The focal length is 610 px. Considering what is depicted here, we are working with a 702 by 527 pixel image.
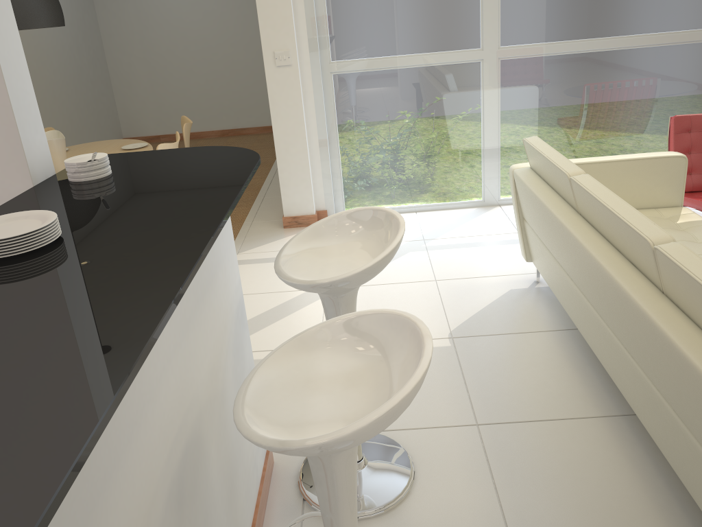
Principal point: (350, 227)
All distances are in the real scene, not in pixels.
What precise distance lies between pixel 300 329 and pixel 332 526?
2.01 meters

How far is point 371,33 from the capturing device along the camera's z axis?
4.62 meters

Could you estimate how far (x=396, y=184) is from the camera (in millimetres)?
5028

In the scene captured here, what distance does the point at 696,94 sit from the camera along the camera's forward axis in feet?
15.6

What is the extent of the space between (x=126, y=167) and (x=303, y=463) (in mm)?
1304

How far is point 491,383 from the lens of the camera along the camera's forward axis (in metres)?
2.78

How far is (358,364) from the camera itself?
142 cm

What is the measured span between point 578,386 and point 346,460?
1.73 m

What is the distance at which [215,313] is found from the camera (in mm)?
1771

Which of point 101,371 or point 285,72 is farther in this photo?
point 285,72

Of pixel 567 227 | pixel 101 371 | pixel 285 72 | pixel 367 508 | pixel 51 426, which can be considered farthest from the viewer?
pixel 285 72

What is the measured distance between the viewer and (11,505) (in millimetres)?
657

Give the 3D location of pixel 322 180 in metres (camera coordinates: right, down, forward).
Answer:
(-0.23, -0.39, 4.95)

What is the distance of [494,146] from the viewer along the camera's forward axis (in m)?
4.90

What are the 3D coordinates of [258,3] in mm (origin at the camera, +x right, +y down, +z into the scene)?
(-668, -1621, 4398)

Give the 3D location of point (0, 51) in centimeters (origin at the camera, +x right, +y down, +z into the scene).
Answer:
(-108, -54, 187)

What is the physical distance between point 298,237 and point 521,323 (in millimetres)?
1640

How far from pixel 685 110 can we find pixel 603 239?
310 cm

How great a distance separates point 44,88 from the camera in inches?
271

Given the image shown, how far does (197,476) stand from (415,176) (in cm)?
377

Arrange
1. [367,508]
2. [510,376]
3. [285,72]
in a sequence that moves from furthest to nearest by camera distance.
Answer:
[285,72]
[510,376]
[367,508]

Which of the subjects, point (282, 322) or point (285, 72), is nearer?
point (282, 322)

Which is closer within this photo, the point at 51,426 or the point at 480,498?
the point at 51,426
